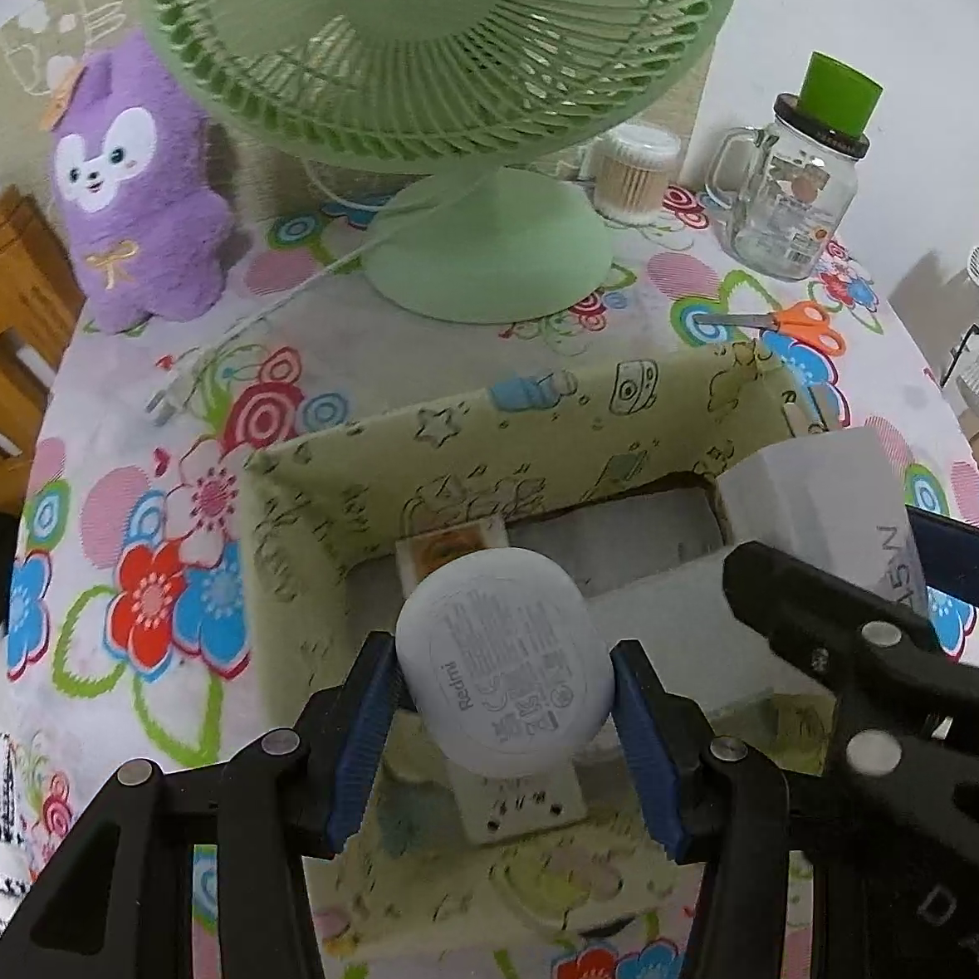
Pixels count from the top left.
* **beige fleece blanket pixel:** No beige fleece blanket in view
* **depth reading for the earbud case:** 11 centimeters
